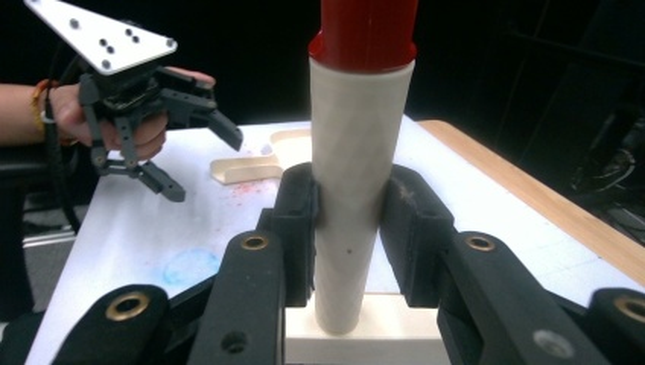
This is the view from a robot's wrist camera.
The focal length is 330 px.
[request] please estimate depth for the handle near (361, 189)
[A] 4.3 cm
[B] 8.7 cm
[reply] [B]
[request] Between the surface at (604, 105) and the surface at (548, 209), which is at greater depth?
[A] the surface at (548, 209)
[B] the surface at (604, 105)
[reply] [B]
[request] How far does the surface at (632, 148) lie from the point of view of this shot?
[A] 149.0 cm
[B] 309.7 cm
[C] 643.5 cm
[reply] [A]
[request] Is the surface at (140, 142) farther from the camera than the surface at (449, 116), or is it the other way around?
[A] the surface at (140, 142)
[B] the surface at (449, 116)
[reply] [B]
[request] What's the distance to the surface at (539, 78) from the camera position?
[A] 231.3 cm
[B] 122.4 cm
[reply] [B]
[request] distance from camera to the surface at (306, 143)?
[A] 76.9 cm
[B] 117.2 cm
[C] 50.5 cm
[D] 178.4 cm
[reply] [C]
